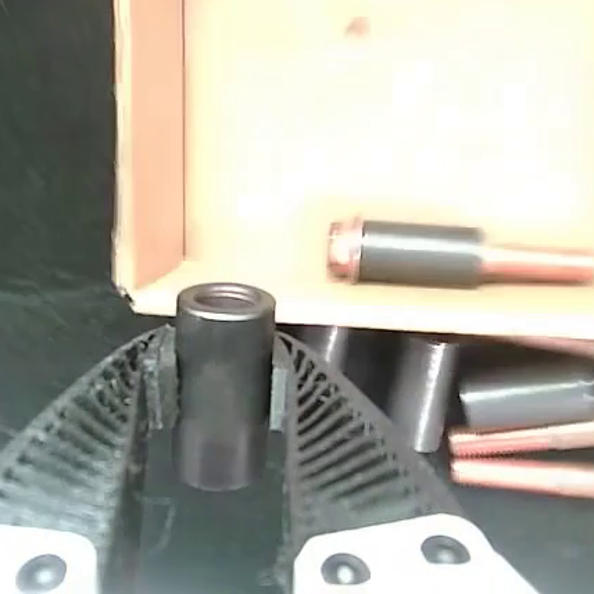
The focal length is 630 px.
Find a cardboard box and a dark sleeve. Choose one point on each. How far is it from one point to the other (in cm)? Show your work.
Cardboard box: at (147, 108), depth ≈ 19.4 cm
Dark sleeve: at (224, 401), depth ≈ 12.3 cm
Gap across the image ≈ 7.7 cm
Depth gap = 19.4 - 12.3 = 7.1 cm
Distance = √(gap across the image² + depth gap²) = √(7.7² + 7.1²) = 10.5 cm
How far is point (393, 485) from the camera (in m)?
0.089
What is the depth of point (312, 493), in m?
0.089
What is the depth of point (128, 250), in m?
0.187
